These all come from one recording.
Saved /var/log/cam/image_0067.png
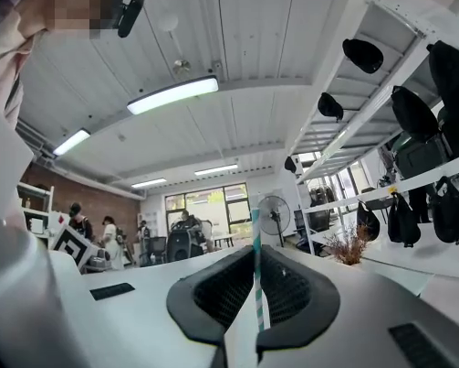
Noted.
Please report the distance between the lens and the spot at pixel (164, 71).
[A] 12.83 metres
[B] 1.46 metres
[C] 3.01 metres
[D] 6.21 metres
[B]
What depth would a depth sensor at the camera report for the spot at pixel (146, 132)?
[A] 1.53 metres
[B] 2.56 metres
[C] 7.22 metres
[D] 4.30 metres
[B]
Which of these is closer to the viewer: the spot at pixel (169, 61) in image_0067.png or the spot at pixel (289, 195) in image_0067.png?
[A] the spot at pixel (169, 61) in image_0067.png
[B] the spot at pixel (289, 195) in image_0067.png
[A]
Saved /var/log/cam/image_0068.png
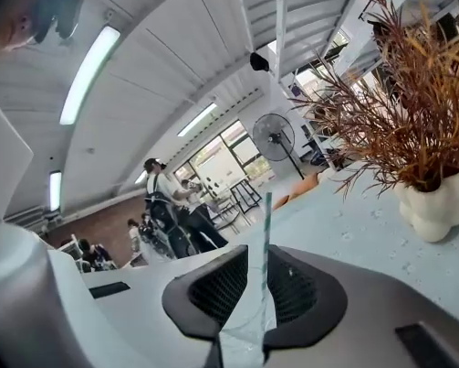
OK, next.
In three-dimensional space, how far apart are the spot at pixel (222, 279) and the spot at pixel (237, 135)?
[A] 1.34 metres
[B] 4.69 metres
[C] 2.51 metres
[B]
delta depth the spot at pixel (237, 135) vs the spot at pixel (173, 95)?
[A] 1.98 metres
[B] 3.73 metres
[A]
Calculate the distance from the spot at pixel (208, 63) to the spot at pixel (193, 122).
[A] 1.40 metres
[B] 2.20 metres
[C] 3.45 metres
[A]
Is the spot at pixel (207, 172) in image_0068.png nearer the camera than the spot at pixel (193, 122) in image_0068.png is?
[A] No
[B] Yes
[A]
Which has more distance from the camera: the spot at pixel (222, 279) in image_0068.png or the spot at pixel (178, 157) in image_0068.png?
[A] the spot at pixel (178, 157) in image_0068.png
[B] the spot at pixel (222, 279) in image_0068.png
[A]
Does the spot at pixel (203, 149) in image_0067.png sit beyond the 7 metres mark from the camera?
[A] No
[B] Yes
[A]
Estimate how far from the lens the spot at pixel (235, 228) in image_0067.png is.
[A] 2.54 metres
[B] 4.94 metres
[B]
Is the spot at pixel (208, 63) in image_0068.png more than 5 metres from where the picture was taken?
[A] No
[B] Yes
[A]
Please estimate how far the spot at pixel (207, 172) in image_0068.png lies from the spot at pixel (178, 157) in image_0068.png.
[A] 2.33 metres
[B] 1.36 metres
[B]
